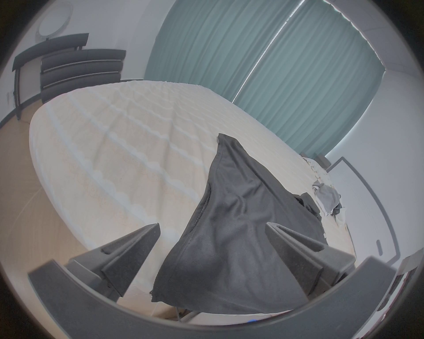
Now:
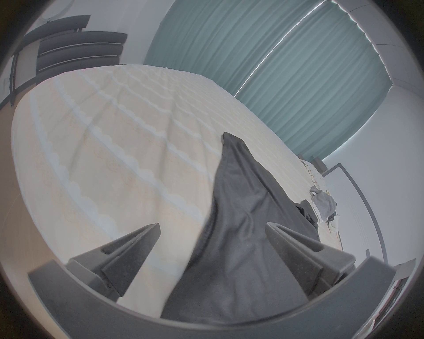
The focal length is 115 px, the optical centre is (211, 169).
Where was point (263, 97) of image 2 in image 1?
[259, 100]
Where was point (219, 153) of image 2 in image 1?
[214, 150]
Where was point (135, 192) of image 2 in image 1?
[145, 177]
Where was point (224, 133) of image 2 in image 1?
[219, 134]
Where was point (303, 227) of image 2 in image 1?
[303, 218]
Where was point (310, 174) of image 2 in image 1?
[313, 171]
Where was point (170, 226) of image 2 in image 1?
[171, 202]
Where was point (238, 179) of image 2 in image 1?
[232, 171]
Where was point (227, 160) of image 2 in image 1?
[222, 156]
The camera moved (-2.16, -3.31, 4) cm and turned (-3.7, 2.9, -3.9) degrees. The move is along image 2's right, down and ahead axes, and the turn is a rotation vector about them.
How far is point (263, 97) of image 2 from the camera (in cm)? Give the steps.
Match in image 1: (259, 100)
Lens distortion: too large to triangulate
Depth ~ 128.2 cm
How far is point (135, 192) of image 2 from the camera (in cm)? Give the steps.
Match in image 1: (145, 177)
Lens distortion: too large to triangulate
Depth ~ 12.1 cm
